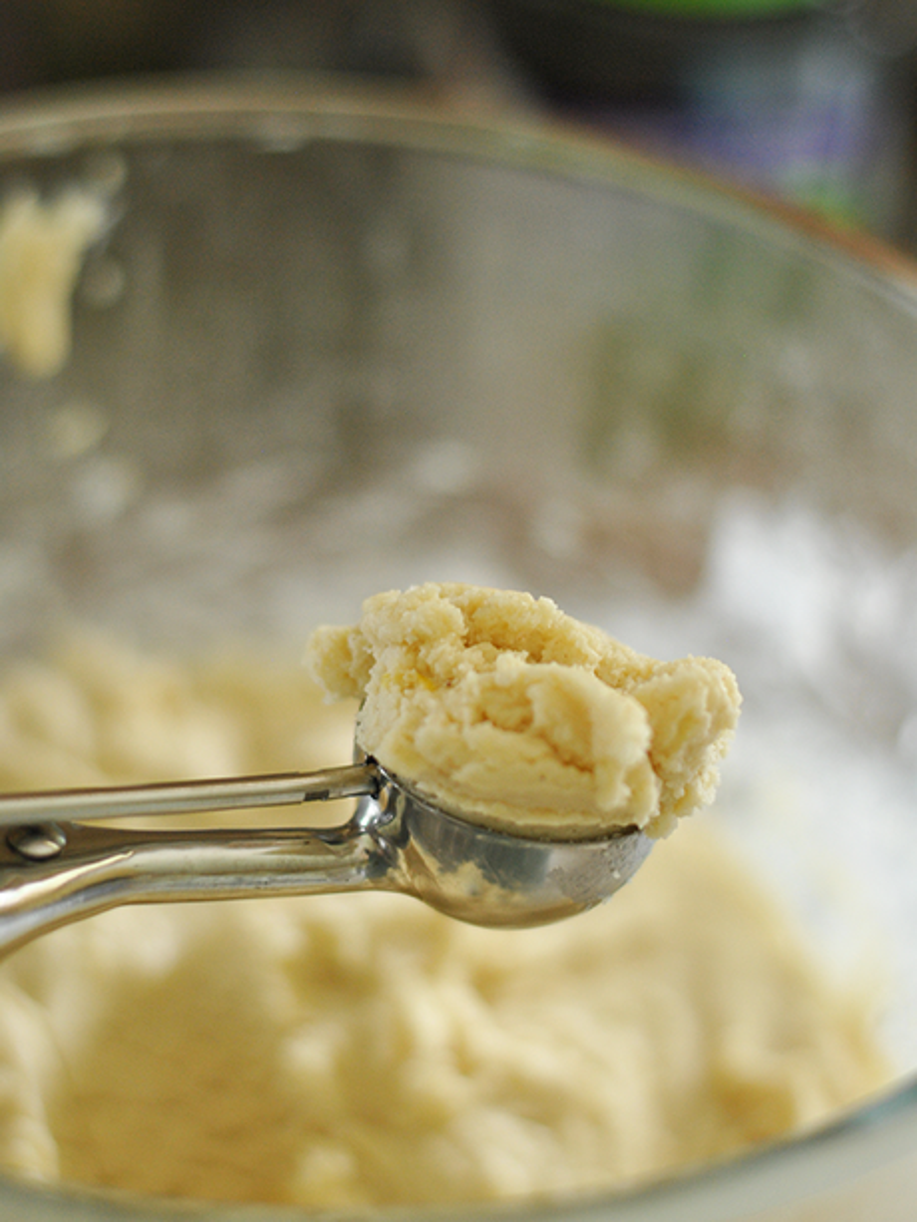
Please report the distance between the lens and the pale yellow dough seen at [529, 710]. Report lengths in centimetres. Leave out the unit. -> 22.8
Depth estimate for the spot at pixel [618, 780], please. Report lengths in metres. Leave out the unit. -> 0.220
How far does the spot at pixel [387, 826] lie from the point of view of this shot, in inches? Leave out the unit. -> 9.4
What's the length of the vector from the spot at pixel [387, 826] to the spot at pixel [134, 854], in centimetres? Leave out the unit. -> 3.4
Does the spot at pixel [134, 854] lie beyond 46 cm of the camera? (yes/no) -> no
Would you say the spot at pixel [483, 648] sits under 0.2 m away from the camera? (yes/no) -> no
